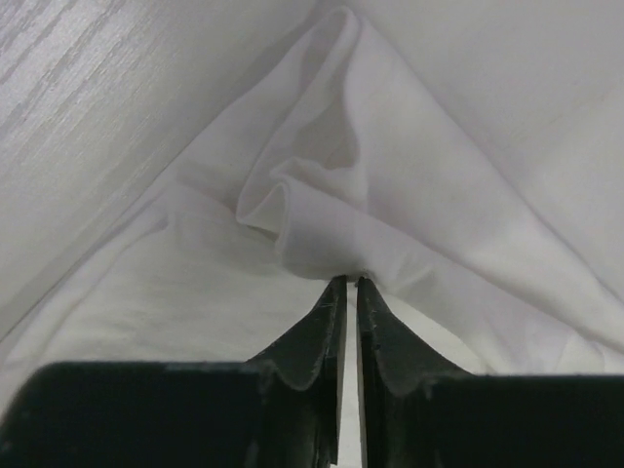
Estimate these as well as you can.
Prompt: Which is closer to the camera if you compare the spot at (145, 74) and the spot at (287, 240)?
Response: the spot at (145, 74)

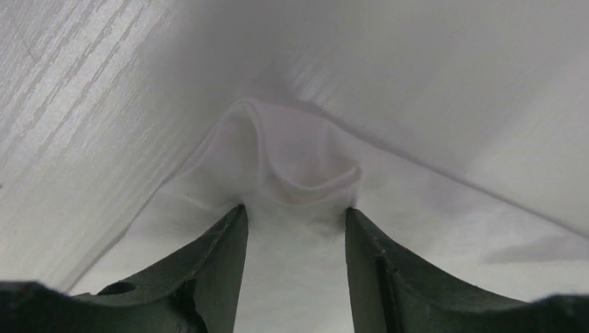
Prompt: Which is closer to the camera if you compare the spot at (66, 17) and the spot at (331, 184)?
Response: the spot at (66, 17)

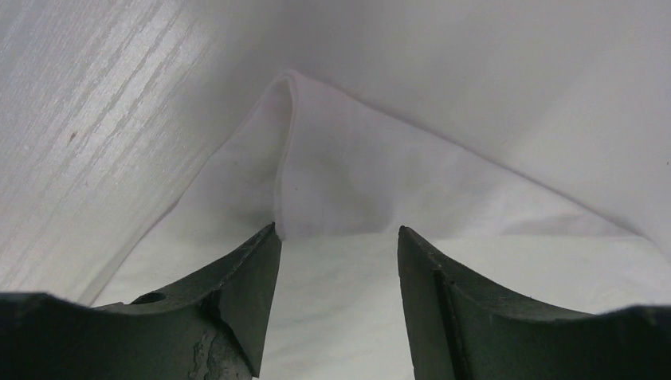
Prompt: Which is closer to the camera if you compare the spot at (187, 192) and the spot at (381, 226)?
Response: the spot at (187, 192)

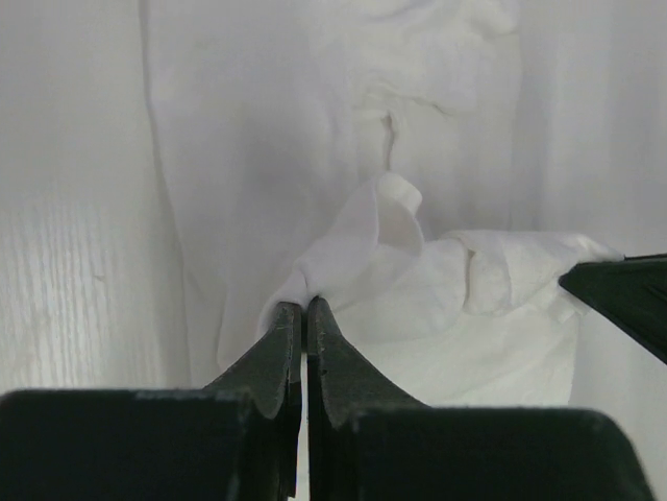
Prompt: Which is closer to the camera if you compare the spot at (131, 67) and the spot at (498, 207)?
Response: the spot at (131, 67)

